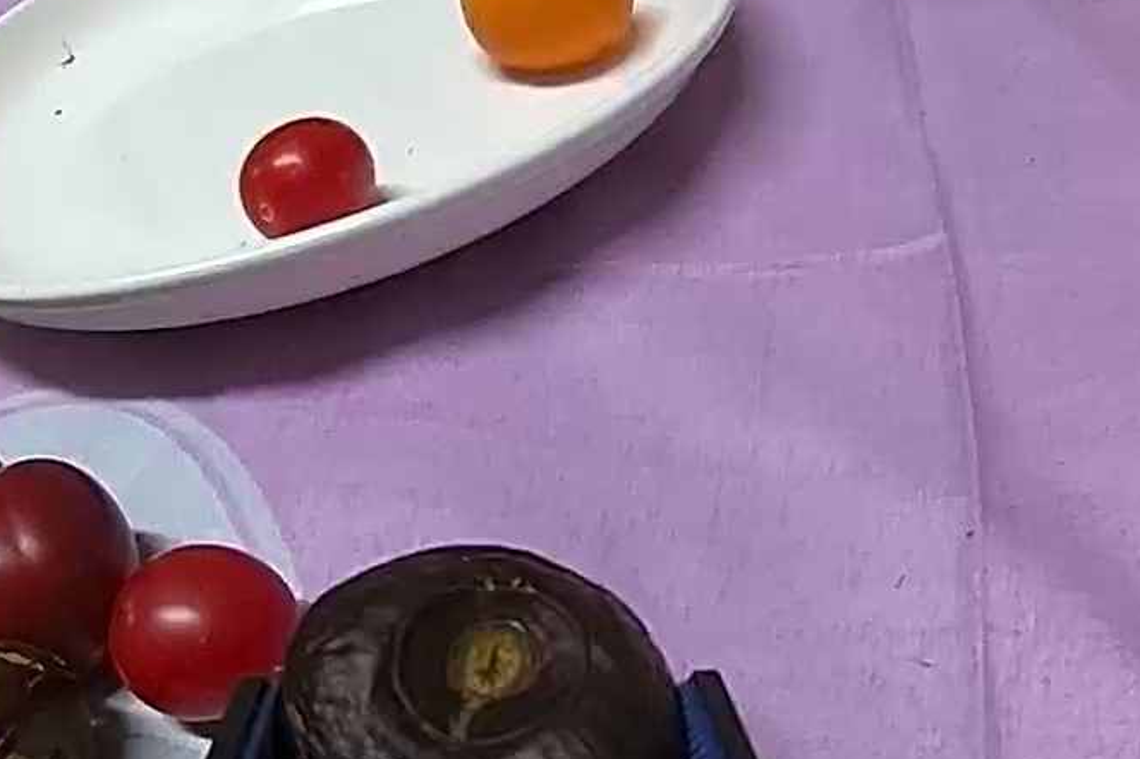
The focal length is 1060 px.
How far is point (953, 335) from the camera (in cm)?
19.0
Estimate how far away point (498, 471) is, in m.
0.192
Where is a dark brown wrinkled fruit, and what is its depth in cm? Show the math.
Location: (481, 740)
Endpoints: (287, 742), (675, 703)
Apparent span = √((675 - 287)² + (742 - 703)²) = 390 px
Real span ≈ 4.3 cm
Distance from the camera = focal length × real span / apparent span = 1060 × 4.3 / 390 = 11.7 cm
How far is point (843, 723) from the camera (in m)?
0.144
